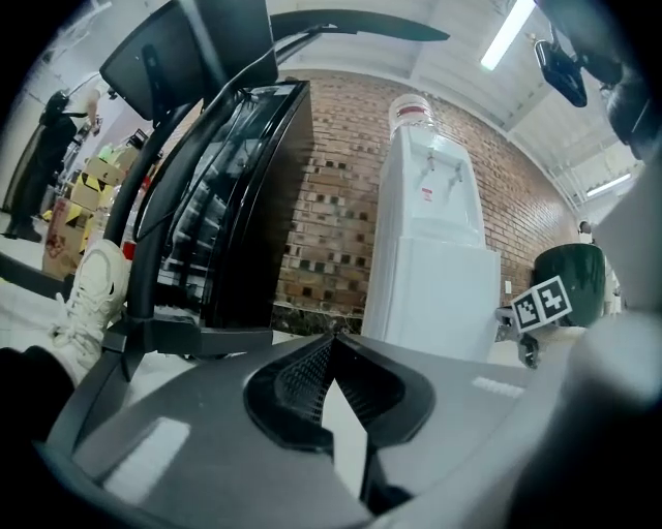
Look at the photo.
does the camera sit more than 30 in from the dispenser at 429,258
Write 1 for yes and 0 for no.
0

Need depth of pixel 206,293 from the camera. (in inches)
11 in

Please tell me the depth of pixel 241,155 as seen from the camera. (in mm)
328 mm

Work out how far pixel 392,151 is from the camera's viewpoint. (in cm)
50 cm

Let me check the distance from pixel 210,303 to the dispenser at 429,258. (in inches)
20 in

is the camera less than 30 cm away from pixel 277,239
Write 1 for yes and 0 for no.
0

